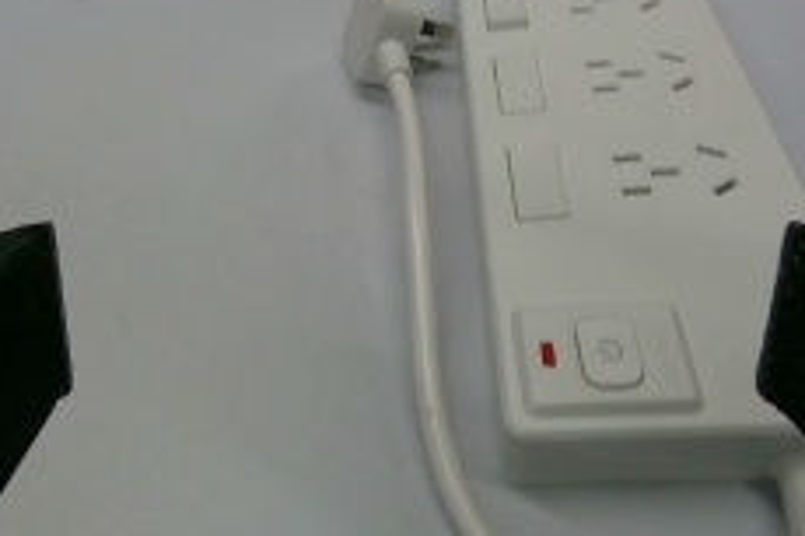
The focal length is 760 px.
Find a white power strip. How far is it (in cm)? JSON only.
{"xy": [638, 190], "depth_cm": 20.9}
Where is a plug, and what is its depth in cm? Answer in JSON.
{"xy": [386, 15], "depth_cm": 26.7}
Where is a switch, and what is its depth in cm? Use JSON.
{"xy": [505, 12], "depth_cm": 27.1}
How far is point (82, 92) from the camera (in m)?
0.317
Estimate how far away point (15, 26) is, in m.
0.361
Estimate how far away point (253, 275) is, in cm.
23.8
